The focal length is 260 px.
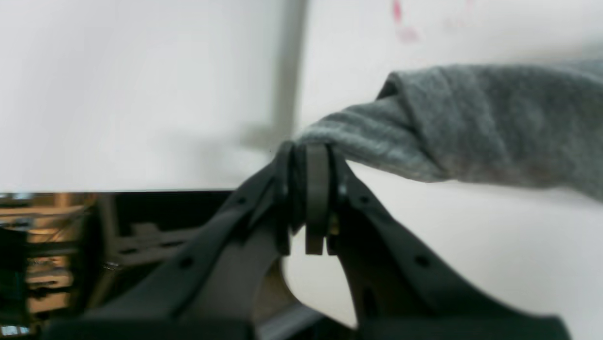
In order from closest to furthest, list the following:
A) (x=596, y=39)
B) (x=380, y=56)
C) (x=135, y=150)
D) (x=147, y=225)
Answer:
(x=596, y=39)
(x=380, y=56)
(x=135, y=150)
(x=147, y=225)

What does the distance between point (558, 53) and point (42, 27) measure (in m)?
0.58

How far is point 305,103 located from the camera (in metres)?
0.40

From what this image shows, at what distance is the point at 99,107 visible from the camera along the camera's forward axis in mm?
409

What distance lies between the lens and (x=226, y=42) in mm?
507

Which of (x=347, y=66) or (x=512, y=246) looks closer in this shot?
(x=512, y=246)

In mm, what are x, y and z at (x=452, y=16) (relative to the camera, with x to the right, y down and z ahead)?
(157, -160, 272)

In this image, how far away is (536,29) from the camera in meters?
0.22

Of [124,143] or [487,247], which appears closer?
[487,247]

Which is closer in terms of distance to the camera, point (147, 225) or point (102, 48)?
point (102, 48)

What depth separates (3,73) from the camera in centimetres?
34.5

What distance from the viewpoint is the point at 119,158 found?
1.450 feet

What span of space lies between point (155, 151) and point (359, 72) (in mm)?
370

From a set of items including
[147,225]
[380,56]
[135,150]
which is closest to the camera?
[380,56]

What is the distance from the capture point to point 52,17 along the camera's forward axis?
0.36 m

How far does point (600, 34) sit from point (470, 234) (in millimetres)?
187

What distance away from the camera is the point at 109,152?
43.1 centimetres

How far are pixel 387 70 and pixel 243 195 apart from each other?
0.29 m

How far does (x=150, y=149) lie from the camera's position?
1.537 feet

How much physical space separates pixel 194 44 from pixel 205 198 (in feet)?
2.78

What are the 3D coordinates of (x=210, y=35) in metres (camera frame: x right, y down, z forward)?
(-0.165, -0.245, 0.488)

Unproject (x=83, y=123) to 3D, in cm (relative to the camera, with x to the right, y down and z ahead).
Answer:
(-32.9, -7.0, 40.2)

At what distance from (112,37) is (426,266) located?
51.0 centimetres
